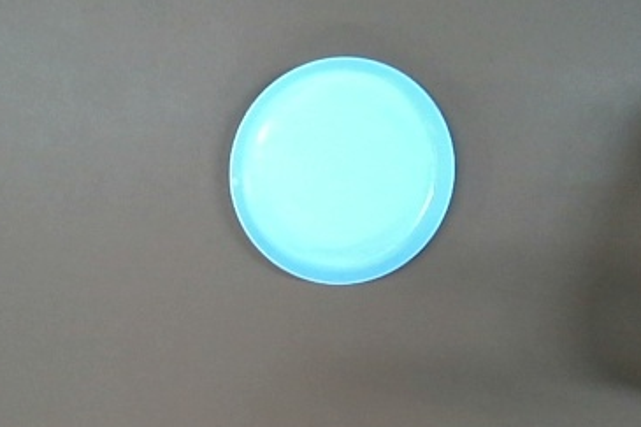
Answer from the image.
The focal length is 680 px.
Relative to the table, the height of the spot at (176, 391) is 0.0 cm.
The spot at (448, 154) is 1.9 cm above the table.
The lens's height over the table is 59.9 cm.
